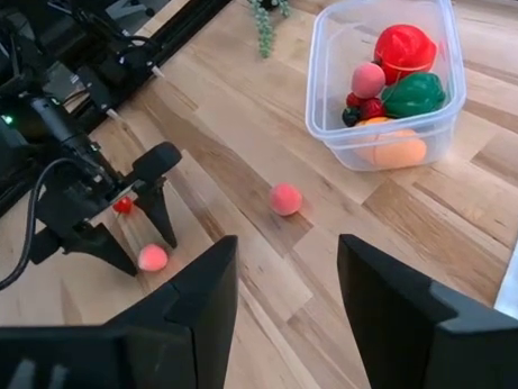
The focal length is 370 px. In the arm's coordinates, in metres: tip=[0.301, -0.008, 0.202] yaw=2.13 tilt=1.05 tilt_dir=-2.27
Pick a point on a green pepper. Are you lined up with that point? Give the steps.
Green pepper: at (415, 97)
Going straight down, the gripper lands at: (412, 365)
Gap right in the picture ≈ 0.056 m
Gap up in the picture ≈ 0.206 m
Picture right, in the arm's axes = (cos(yaw), sin(yaw)) = (cos(2.13), sin(2.13)) = (-0.531, 0.848)
Picture up, in the arm's axes = (-sin(yaw), cos(yaw)) = (-0.848, -0.531)
Move = gap right * picture right + gap up * picture up = 0.056 * (-0.531, 0.848) + 0.206 * (-0.848, -0.531) = (-0.204, -0.062) m
New position = tip + move = (0.301, -0.008) + (-0.204, -0.062) = (0.097, -0.070) m
Distance to move = sqrt((-0.204)^2 + (-0.062)^2) = 0.213 m
Lined up (within 0.02 m)? 0.213 >= 0.02, so no
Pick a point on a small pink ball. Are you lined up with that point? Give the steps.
Small pink ball: at (285, 197)
Going straight down, the gripper lands at: (412, 365)
Gap right in the picture ≈ -0.082 m
Gap up in the picture ≈ 0.154 m
Picture right, in the arm's axes = (cos(yaw), sin(yaw)) = (cos(2.13), sin(2.13)) = (-0.531, 0.848)
Picture up, in the arm's axes = (-sin(yaw), cos(yaw)) = (-0.848, -0.531)
Move = gap right * picture right + gap up * picture up = -0.082 * (-0.531, 0.848) + 0.154 * (-0.848, -0.531) = (-0.087, -0.151) m
New position = tip + move = (0.301, -0.008) + (-0.087, -0.151) = (0.214, -0.159) m
Distance to move = sqrt((-0.087)^2 + (-0.151)^2) = 0.174 m
Lined up (within 0.02 m)? 0.174 >= 0.02, so no
